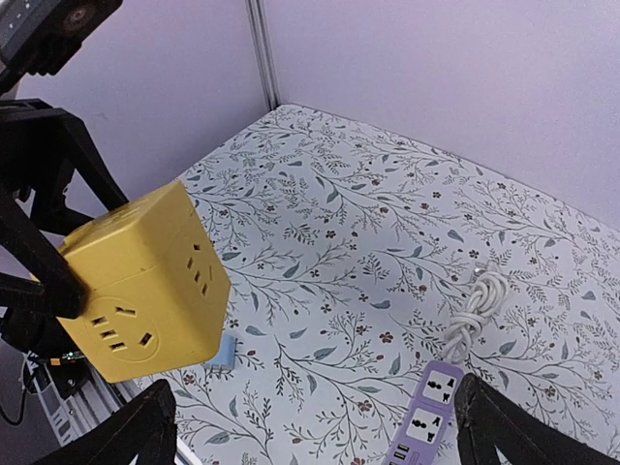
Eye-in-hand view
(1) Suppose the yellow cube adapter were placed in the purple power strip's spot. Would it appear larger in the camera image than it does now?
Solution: No.
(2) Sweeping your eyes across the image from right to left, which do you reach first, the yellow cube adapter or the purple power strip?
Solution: The purple power strip.
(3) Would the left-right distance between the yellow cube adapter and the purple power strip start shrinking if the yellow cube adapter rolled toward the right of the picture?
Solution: Yes.
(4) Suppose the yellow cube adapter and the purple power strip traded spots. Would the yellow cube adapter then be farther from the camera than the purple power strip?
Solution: Yes.
